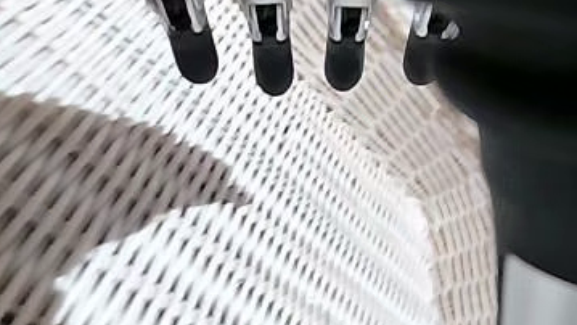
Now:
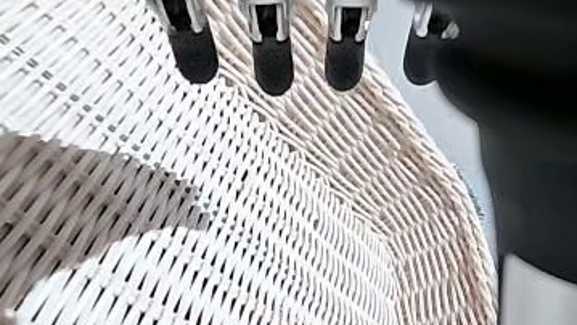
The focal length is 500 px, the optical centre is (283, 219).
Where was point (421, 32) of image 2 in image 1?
on the gripper
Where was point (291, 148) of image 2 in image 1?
[329, 107]
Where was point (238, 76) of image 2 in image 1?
hidden
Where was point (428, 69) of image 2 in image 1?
on the gripper
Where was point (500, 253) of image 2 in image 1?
on the gripper
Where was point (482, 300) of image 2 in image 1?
hidden
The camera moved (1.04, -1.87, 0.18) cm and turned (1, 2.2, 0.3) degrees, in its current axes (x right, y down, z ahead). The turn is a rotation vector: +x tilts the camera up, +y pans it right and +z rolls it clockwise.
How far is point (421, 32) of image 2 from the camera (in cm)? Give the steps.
Match in image 1: it moves with the camera, so can't triangulate
Depth by eye ≈ 13.9 cm
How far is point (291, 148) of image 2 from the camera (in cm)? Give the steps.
Match in image 1: (329, 107)
Lens distortion: small
Without the rotation = (329, 107) rotated by (-1, -2.2, -0.3) degrees = (309, 116)
Shift in y = 116 − 148 = -32 px
Pixels from centre = 116 − 219 = -103 px
Depth = (focal length × move down − pixels from centre × move ahead) ÷ shift = (500 × (-1.87) − (-103) × 0.18) ÷ (-32) = (-935 − (-18.54)) ÷ (-32) = -916.46 ÷ (-32) = 28.6 cm
